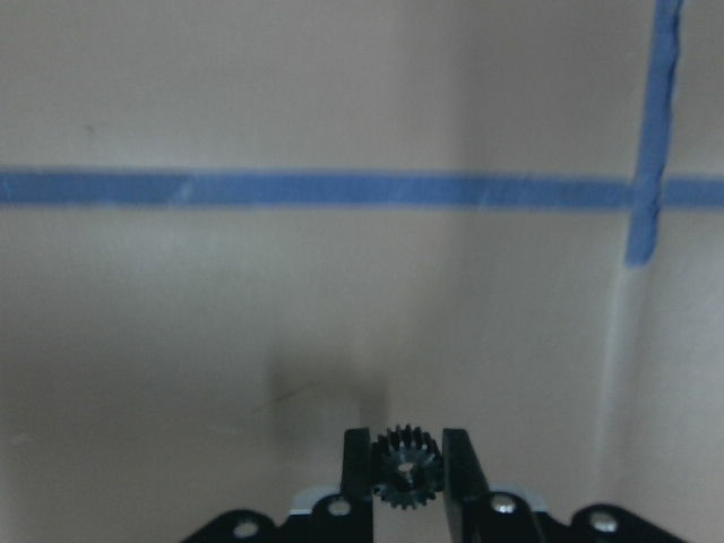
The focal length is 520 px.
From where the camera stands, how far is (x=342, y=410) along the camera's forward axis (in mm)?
167

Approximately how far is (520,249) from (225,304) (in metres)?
0.091

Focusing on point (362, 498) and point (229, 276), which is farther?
point (229, 276)

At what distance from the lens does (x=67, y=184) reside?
146 millimetres

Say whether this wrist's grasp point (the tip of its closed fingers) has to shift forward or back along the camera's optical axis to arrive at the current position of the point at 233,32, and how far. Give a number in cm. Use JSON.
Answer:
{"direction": "back", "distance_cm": 1.8}

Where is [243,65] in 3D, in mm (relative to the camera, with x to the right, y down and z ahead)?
(-33, -57, 144)

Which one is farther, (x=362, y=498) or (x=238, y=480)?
(x=238, y=480)

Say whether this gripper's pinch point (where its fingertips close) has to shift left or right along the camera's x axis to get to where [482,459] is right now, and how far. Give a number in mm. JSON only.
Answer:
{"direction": "right", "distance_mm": 27}

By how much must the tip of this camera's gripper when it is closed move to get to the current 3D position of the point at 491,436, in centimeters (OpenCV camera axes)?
(2.9, -0.4, 1.3)

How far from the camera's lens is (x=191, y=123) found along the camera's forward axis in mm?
146

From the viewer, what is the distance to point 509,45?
149 mm

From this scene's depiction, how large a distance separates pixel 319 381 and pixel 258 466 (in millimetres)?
34

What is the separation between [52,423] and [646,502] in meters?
0.199

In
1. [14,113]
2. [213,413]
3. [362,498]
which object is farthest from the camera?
[213,413]

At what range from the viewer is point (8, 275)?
0.149 metres

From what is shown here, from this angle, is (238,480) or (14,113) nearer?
(14,113)

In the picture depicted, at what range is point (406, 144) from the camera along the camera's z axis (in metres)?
0.152

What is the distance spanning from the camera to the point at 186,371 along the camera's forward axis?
16.0 centimetres

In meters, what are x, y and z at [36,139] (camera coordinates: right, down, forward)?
(-0.090, -0.037, 0.143)

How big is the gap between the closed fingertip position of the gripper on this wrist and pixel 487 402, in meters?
0.033

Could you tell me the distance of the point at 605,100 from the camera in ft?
0.509

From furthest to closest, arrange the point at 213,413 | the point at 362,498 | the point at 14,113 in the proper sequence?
the point at 213,413 → the point at 14,113 → the point at 362,498

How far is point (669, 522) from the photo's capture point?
18.7 cm

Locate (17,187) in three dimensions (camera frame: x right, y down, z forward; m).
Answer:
(-0.096, -0.024, 0.145)

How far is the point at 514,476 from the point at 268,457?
0.082 m

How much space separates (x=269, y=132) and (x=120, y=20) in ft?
0.157

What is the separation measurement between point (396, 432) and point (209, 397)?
2.29 inches
